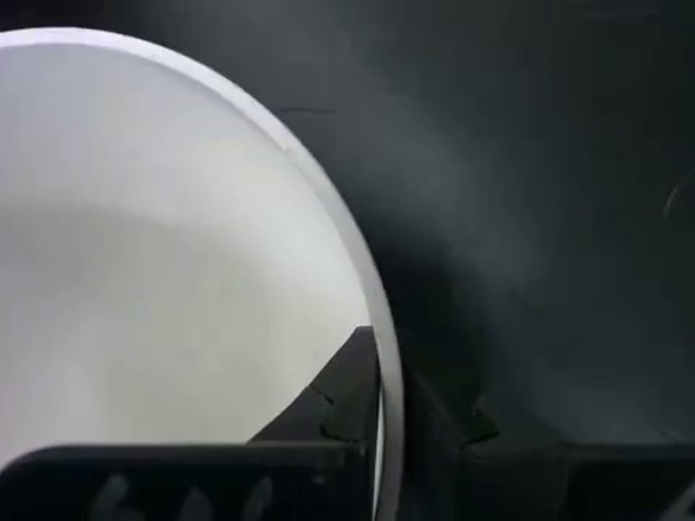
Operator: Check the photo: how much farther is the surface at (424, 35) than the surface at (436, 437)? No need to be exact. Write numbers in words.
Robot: Ten centimetres
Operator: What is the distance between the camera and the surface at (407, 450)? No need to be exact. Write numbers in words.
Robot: Eight centimetres
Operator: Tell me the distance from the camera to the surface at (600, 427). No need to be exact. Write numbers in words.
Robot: Sixteen centimetres
